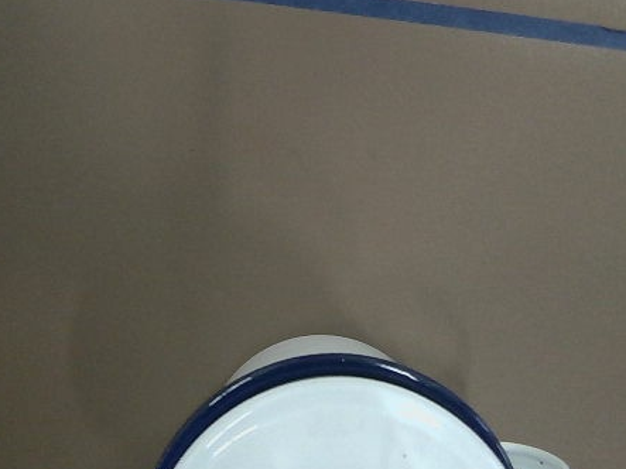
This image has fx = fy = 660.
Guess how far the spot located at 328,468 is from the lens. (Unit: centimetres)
16.9 cm.

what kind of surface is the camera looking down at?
A plain, flat brown surface with a strip of blue tape across it.

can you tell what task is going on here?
Not clearly, the frame only shows the camera close above a round, dark-rimmed white item with no obvious action.

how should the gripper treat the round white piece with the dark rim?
grip gently, avoid scratching the glossy finish

